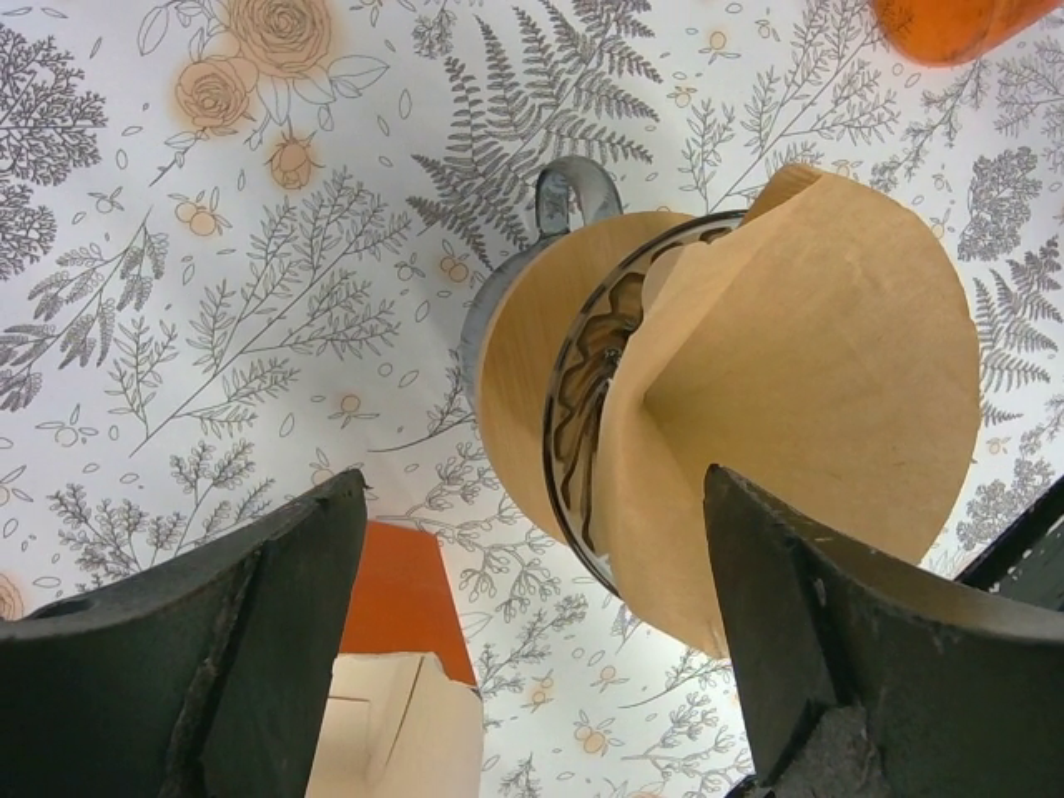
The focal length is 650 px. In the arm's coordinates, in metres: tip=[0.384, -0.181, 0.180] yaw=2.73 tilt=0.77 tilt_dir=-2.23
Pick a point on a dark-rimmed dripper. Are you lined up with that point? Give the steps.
Dark-rimmed dripper: pixel (584, 416)
Where the gripper would land if it went straight down: (492, 440)
Gap right in the image: about 0.015 m
Gap up in the image: about 0.014 m
Image right, in the arm's axes = (cos(yaw), sin(yaw)) = (cos(2.73), sin(2.73)) = (-0.916, 0.400)
Image up, in the arm's axes = (-sin(yaw), cos(yaw)) = (-0.400, -0.916)
Move = gap right * image right + gap up * image up = 0.015 * (-0.916, 0.400) + 0.014 * (-0.400, -0.916) = (-0.019, -0.007) m
Goal = tip + move = (0.384, -0.181) + (-0.019, -0.007) = (0.365, -0.188) m
Length of the move = sqrt((-0.019)^2 + (-0.007)^2) = 0.02025 m
Lined up (within 0.02 m)? 0.02025 >= 0.02, so no
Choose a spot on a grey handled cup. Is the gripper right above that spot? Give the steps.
Grey handled cup: pixel (566, 187)
Where the gripper would land if it went straight down: (492, 440)
Gap right in the image: about 0.052 m
Gap up in the image: about 0.099 m
Image right, in the arm's axes = (cos(yaw), sin(yaw)) = (cos(2.73), sin(2.73)) = (-0.916, 0.400)
Image up, in the arm's axes = (-sin(yaw), cos(yaw)) = (-0.400, -0.916)
Move = gap right * image right + gap up * image up = 0.052 * (-0.916, 0.400) + 0.099 * (-0.400, -0.916) = (-0.087, -0.070) m
Goal = tip + move = (0.384, -0.181) + (-0.087, -0.070) = (0.297, -0.251) m
Length of the move = sqrt((-0.087)^2 + (-0.070)^2) = 0.112 m
Lined up (within 0.02 m)? 0.112 >= 0.02, so no
